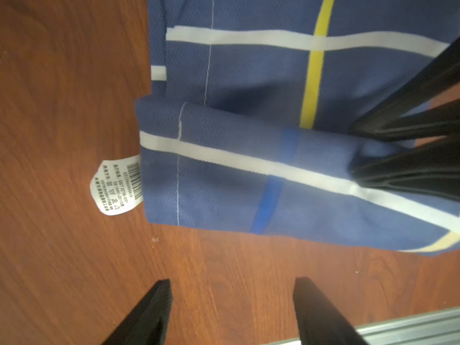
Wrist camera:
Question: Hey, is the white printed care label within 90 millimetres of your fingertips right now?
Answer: nope

